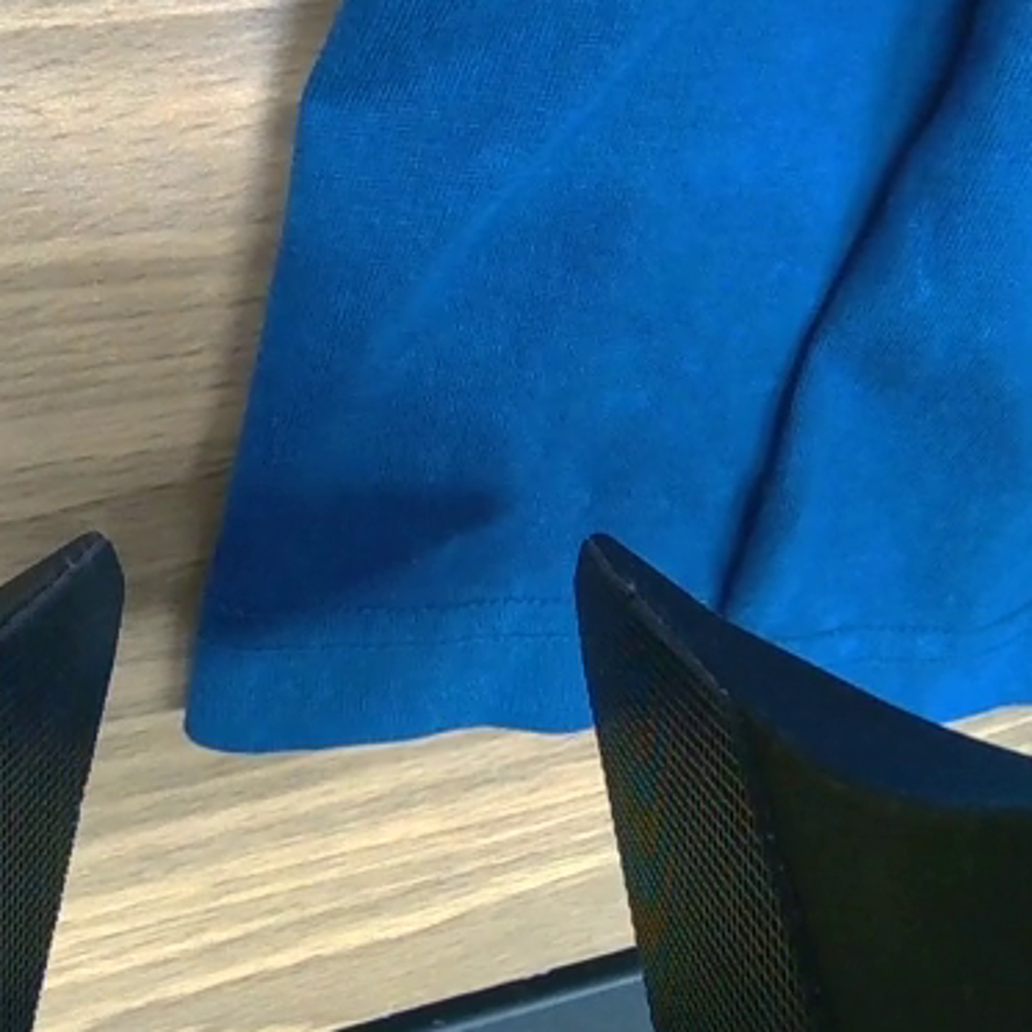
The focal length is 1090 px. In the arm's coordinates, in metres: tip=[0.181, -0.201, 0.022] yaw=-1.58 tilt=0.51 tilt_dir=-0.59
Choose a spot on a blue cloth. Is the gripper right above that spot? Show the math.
Blue cloth: pixel (776, 211)
Going straight down, the gripper lands at: (328, 537)
Offset right in the image ~ 0.066 m
Offset up in the image ~ 0.043 m
Image right, in the arm's axes = (cos(yaw), sin(yaw)) = (cos(-1.58), sin(-1.58)) = (-0.009, -1.000)
Image up, in the arm's axes = (-sin(yaw), cos(yaw)) = (1.000, -0.009)
Move = offset right * image right + offset up * image up = 0.066 * (-0.009, -1.000) + 0.043 * (1.000, -0.009) = (0.042, -0.066) m
New position = tip + move = (0.181, -0.201) + (0.042, -0.066) = (0.223, -0.267) m
Length of the move = sqrt(0.042**2 + (-0.066)**2) = 0.078 m
Lined up (within 0.02 m)? 0.078 >= 0.02, so no
